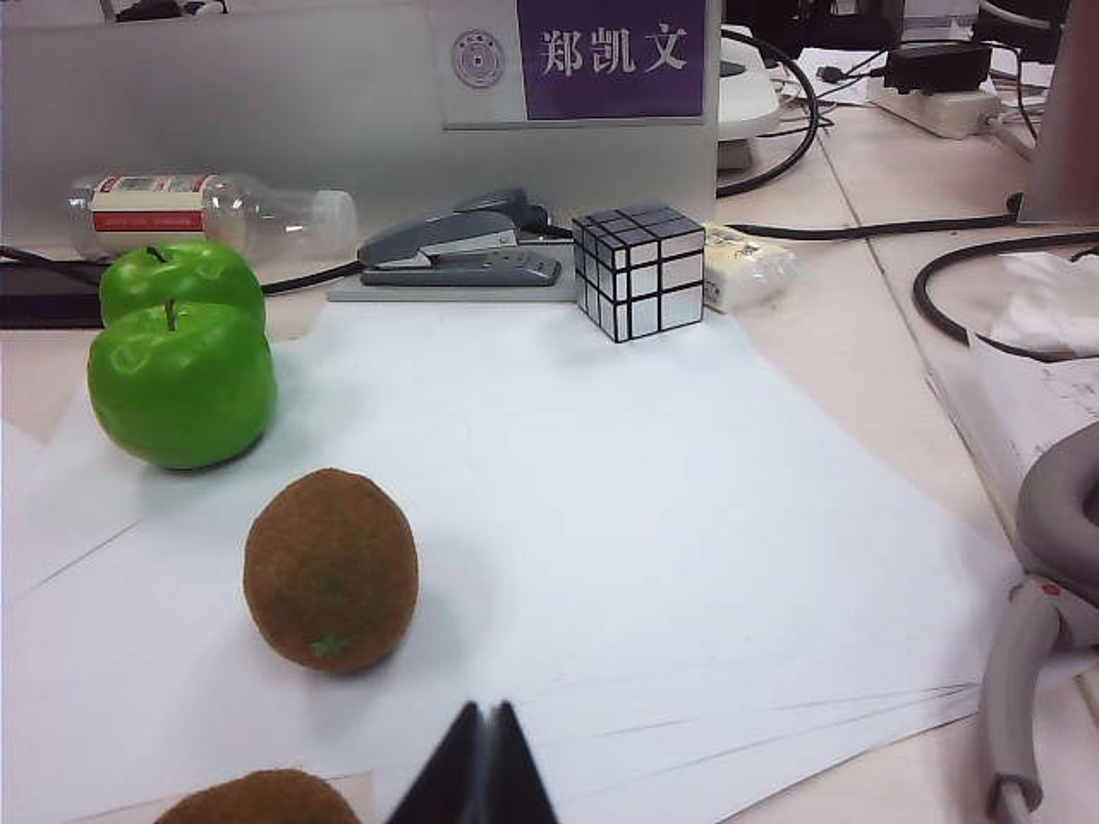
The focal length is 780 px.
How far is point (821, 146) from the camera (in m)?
0.735
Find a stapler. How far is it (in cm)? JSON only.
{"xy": [474, 244], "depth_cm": 51.5}
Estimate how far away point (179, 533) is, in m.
0.338
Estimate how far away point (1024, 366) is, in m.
0.376
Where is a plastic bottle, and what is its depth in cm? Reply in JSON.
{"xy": [121, 213], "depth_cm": 56.2}
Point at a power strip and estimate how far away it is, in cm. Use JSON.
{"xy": [955, 115], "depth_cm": 71.9}
